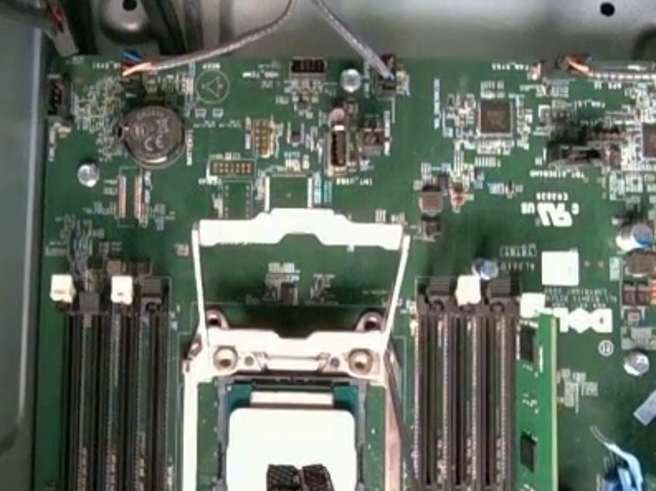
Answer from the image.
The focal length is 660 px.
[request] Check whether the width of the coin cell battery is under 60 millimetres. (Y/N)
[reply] Y
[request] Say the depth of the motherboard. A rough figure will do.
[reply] 232 millimetres or so.
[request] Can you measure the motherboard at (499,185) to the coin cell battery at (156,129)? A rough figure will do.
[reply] Straight line: 124 millimetres.
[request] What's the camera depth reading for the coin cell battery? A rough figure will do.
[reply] The camera is 232 millimetres from the coin cell battery.
